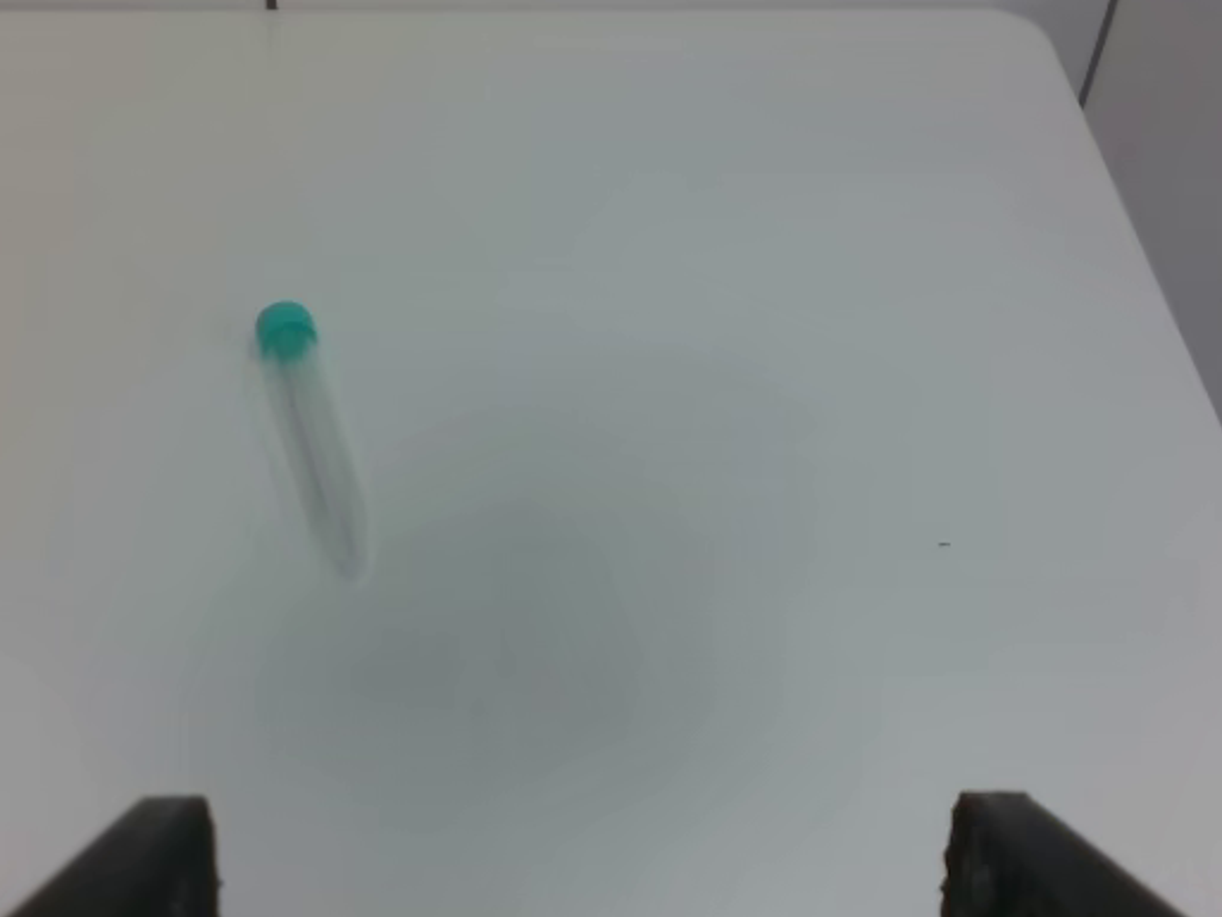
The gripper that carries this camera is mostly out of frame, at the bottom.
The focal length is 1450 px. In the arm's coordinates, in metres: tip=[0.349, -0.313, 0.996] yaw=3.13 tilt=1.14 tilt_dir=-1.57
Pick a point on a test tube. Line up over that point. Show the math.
Test tube: pixel (308, 441)
Going straight down, the gripper lands: below the image
Offset right in the image ~ -0.070 m
Offset up in the image ~ 0.298 m
Image right, in the arm's axes = (cos(yaw), sin(yaw)) = (cos(3.13), sin(3.13)) = (-1.000, 0.012)
Image up, in the arm's axes = (-sin(yaw), cos(yaw)) = (-0.012, -1.000)
Move = offset right * image right + offset up * image up = -0.070 * (-1.000, 0.012) + 0.298 * (-0.012, -1.000) = (0.066, -0.299) m
Target = tip + move = (0.349, -0.313) + (0.066, -0.299) = (0.415, -0.612) m
Length of the move = sqrt(0.066**2 + (-0.299)**2) = 0.306 m
Lined up before the move (within 0.02 m)? 0.306 >= 0.02, so no
